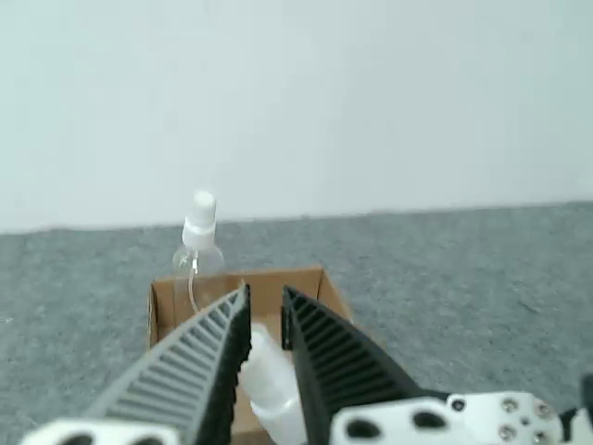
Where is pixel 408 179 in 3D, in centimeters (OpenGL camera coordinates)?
(16.1, 6.7, -59.5)

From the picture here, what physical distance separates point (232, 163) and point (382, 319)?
26.9 cm

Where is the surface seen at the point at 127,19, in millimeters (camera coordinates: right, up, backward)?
(-167, 206, -416)

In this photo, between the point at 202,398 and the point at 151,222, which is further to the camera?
the point at 151,222

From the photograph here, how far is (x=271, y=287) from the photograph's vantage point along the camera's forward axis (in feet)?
1.258

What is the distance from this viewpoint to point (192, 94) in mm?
469

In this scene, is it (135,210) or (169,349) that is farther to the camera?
(135,210)

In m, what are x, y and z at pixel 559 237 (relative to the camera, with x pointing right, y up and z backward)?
(0.330, -0.014, -0.523)

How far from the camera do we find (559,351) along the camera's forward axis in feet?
1.245

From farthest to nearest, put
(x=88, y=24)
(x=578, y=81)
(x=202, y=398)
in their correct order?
1. (x=578, y=81)
2. (x=88, y=24)
3. (x=202, y=398)

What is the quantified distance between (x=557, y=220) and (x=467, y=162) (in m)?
0.139

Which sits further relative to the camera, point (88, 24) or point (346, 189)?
point (346, 189)

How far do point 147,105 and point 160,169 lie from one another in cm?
7.9

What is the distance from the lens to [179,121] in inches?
19.03

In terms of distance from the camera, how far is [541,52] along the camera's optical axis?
53.3 cm

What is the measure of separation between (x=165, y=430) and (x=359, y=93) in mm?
494

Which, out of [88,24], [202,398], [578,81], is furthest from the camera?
[578,81]

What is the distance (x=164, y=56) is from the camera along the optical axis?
1.450 feet

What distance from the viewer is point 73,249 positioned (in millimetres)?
446

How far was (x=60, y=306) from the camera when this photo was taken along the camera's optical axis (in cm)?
37.8

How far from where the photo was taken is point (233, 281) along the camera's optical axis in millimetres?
372

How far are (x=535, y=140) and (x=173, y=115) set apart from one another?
504mm
